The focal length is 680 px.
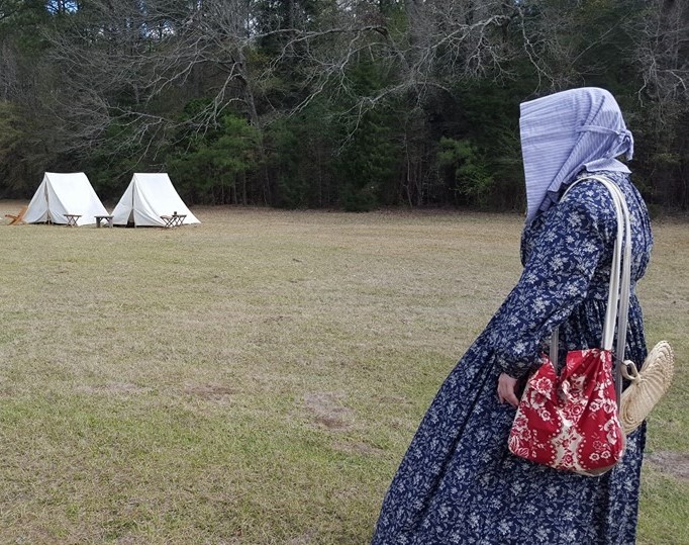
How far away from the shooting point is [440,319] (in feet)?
17.1

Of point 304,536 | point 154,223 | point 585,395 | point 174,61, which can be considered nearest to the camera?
point 585,395

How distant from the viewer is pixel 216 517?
7.34 feet

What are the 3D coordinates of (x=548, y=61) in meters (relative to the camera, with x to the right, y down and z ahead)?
(4.72, -4.89, 15.69)

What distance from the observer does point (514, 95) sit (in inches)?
656

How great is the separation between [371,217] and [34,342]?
12.4 metres

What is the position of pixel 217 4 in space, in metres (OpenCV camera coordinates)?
(-3.53, -7.44, 18.83)

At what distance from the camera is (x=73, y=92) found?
70.3 ft

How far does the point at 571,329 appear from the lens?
1.52 metres

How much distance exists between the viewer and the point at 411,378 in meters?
3.75

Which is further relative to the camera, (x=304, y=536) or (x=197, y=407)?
(x=197, y=407)

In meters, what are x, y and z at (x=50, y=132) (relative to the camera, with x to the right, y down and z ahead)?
(-9.53, -4.51, 21.92)

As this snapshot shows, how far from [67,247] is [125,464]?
7769 millimetres

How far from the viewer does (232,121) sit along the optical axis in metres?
19.1

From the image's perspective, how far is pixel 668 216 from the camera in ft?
51.1

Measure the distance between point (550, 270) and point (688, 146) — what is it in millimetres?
16028

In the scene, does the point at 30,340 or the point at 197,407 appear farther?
the point at 30,340

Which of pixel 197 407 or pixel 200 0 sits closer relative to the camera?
pixel 197 407

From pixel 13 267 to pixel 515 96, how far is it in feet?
41.9

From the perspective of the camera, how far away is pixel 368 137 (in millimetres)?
17656

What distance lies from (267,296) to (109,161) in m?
17.7

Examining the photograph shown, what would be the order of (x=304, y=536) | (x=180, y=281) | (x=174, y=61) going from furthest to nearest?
(x=174, y=61), (x=180, y=281), (x=304, y=536)

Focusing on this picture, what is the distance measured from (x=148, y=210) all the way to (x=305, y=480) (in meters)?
11.7
